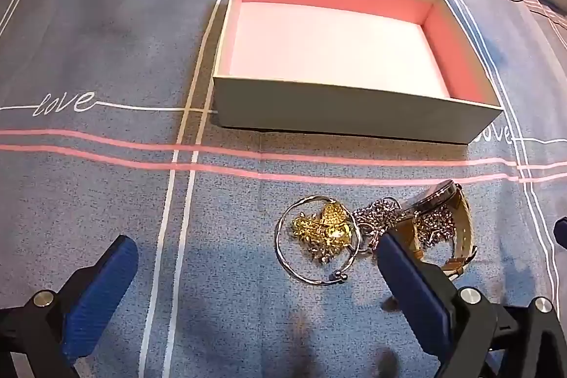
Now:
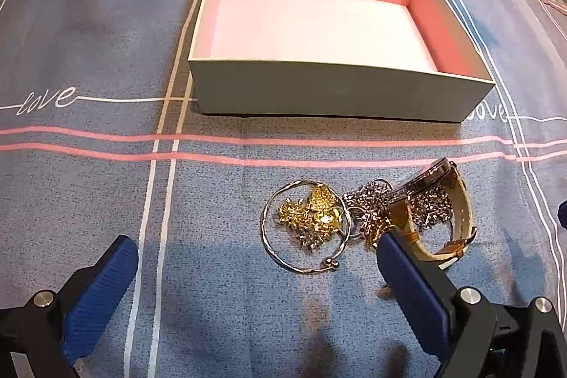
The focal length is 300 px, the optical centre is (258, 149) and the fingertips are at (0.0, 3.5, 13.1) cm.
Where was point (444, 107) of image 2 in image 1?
[452, 129]
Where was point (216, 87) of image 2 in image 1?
[239, 103]
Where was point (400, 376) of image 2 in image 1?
out of view
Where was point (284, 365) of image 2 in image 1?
[293, 370]
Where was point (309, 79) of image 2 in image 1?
[328, 101]
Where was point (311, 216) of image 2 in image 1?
[323, 231]
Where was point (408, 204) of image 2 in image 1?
[414, 223]
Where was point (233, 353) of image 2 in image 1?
[245, 357]
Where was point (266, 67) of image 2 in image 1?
[288, 89]
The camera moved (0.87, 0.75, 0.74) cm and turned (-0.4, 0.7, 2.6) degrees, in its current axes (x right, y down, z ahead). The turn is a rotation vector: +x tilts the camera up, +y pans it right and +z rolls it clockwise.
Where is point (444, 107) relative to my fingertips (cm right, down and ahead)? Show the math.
Same point in image 1: (452, 129)
Lens distortion: too large to triangulate
Depth by eye ≈ 17.8 cm
Right of the camera ≈ 12.9 cm
Down from the camera ≈ -2.9 cm
Offset = (right, down, depth) - fingertips = (12.9, -2.9, 17.8) - (0.0, 3.5, 13.1) = (12.9, -6.4, 4.7) cm
Between the fingers? no
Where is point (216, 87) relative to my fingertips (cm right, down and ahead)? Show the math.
Same point in image 1: (239, 103)
Lens distortion: small
Without the rotation = (239, 103) rotated by (0.4, -0.7, -2.6) degrees = (233, 102)
Parallax in x = 233 - 216 = 17 px
Pixels from centre = 233 - 258 = -25 px
Depth = (focal length * move right - pixels from centre * move ahead) / parallax = (300 * 0.87 - (-25) * 0.74) / 17 = (261 - (-18.5)) / 17 = 279.5 / 17 = 16.4 cm
Right of the camera = (x - centre x) * depth / focal length = (216 - 258) * 16.4 / 300 = -2.3 cm
Down from the camera = (y - centre y) * depth / focal length = (87 - 149) * 16.4 / 300 = -3.4 cm
Offset = (right, down, depth) - fingertips = (-2.3, -3.4, 16.4) - (0.0, 3.5, 13.1) = (-2.3, -6.9, 3.3) cm
Between the fingers? no
